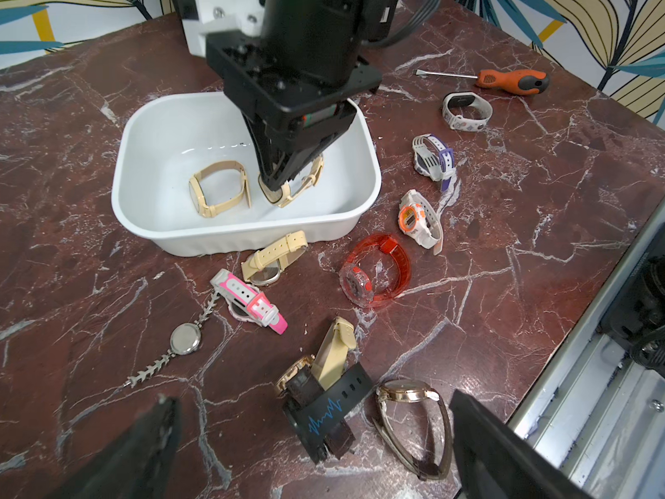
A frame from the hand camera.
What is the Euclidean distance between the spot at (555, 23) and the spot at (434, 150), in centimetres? 41.1 cm
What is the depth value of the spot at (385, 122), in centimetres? 40.4 cm
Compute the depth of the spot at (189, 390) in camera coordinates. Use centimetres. 23.7 cm
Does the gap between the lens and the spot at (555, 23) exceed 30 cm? yep
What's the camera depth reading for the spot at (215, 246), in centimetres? 26.3 cm
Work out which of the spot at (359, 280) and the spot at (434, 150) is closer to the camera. the spot at (359, 280)
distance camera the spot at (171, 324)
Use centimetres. 25.7 cm
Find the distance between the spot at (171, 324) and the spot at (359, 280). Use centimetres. 18.3 cm
